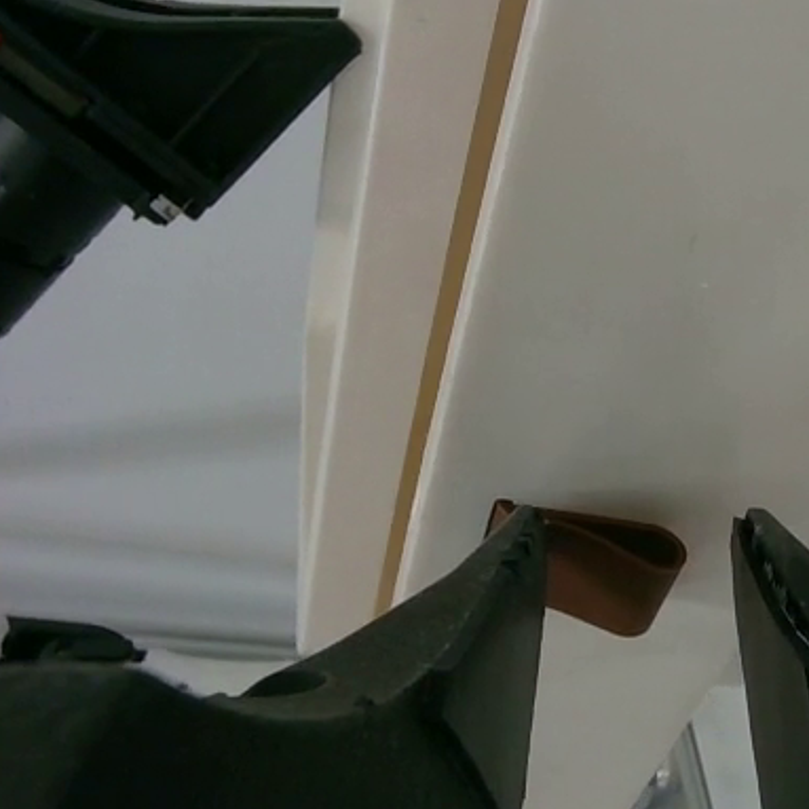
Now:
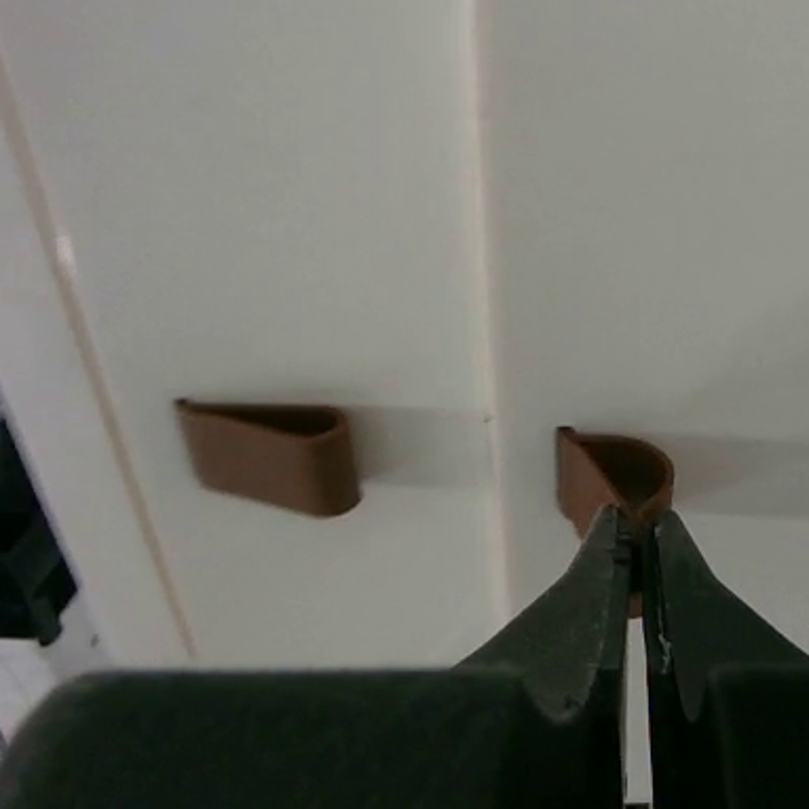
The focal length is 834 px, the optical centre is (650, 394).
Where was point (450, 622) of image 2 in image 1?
hidden
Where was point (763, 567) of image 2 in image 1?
out of view
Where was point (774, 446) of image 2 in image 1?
out of view
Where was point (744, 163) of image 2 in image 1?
out of view
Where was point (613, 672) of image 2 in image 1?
on the gripper
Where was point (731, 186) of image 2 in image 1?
out of view
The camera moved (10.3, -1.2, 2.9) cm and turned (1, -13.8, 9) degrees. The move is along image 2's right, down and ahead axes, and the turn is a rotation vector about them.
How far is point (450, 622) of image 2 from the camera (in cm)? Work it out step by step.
Same point in image 1: hidden, so can't triangulate
Estimated depth ≈ 19.7 cm
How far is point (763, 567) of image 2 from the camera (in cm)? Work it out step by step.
Same point in image 1: out of view, so can't triangulate
Estimated depth ≈ 18.9 cm
